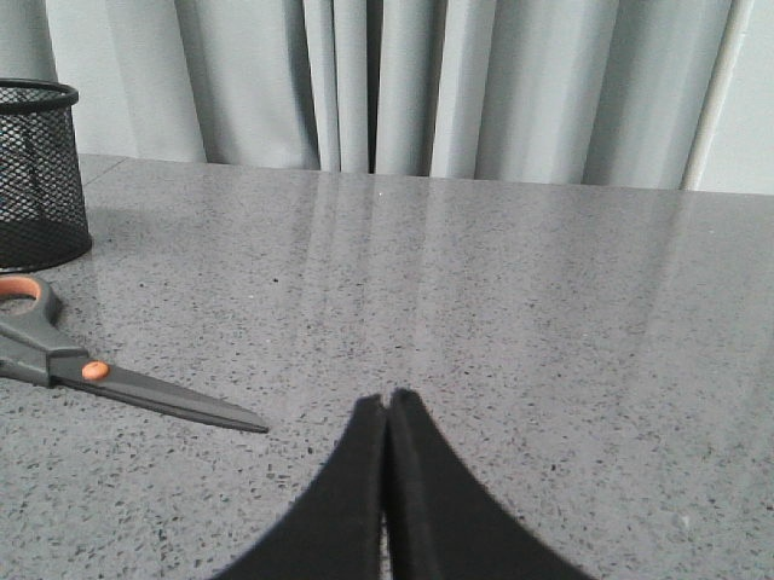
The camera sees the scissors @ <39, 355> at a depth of 10 inches.
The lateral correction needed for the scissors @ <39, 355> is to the left.
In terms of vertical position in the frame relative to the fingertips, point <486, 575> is further down.
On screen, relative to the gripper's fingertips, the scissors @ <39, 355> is higher.
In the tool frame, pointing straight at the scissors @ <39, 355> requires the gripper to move down.
